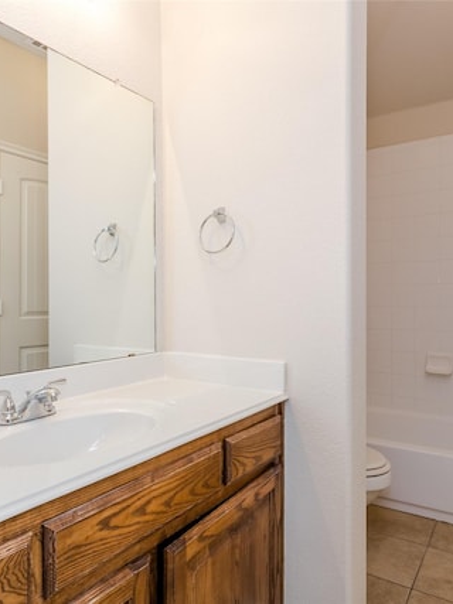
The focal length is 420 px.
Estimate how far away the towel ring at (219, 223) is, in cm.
145.5
